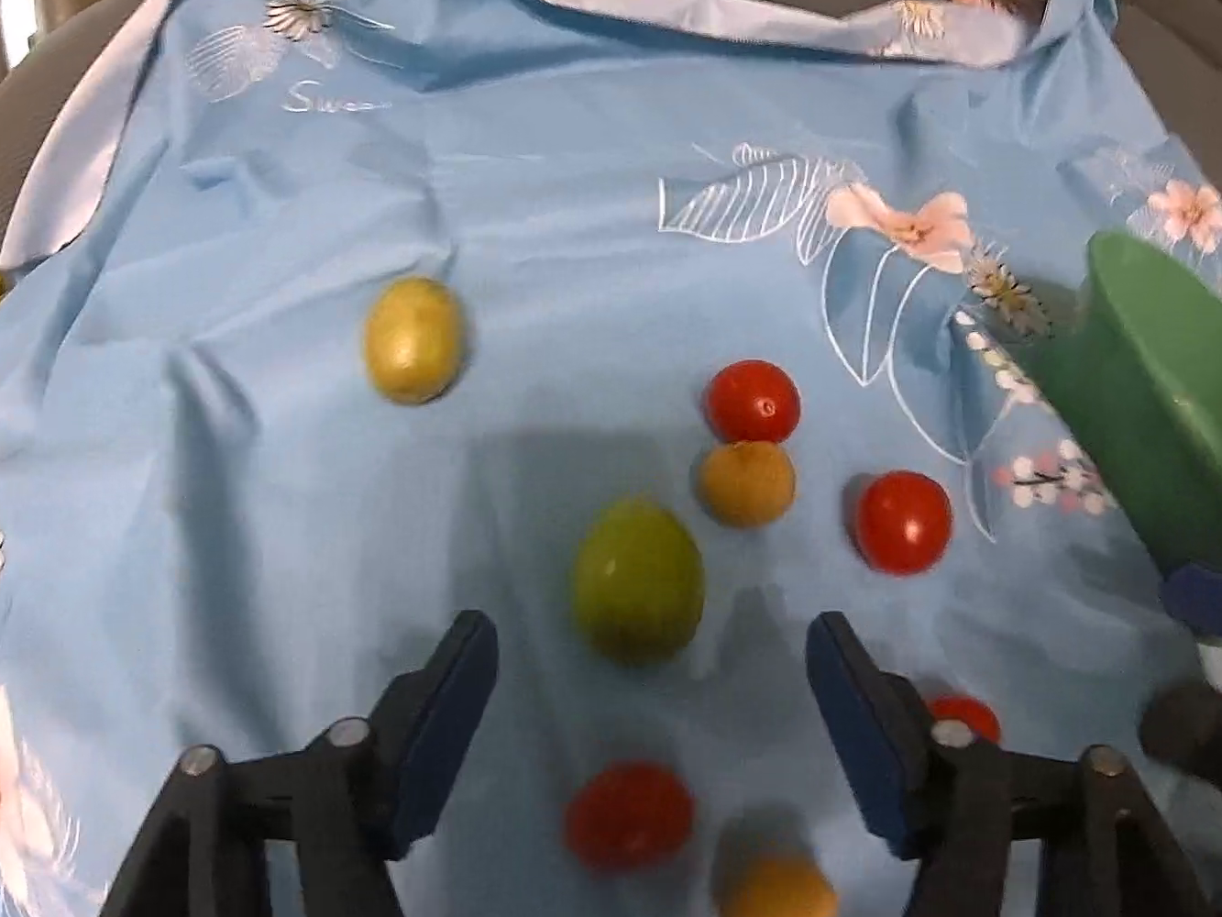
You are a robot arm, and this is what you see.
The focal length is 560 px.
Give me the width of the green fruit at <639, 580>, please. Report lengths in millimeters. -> roughly 32 millimeters
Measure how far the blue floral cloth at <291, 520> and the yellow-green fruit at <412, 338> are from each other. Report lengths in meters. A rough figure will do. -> About 0.07 meters, straight-line.
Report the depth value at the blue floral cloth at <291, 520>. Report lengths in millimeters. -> I'd say 147 millimeters.
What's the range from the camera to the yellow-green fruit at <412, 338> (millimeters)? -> The yellow-green fruit at <412, 338> sits about 158 millimeters away.
